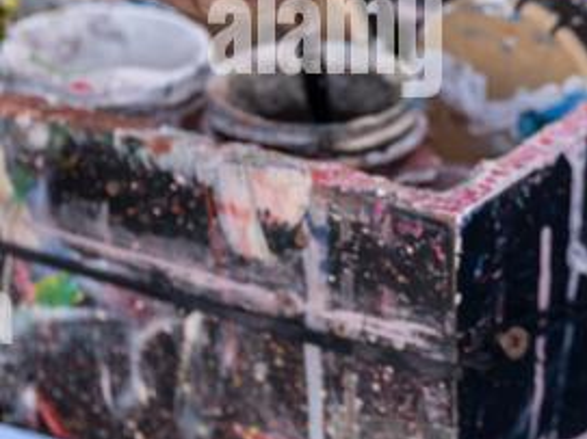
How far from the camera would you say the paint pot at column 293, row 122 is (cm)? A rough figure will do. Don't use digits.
Eighty-one centimetres.
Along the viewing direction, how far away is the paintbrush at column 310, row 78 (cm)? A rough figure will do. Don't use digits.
Eighty centimetres.
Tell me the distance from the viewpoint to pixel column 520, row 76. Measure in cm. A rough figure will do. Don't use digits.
Eighty-one centimetres.
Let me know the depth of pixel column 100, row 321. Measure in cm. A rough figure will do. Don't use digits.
Seventy-seven centimetres.
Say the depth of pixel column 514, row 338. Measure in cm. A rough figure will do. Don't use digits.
Seventy-two centimetres.
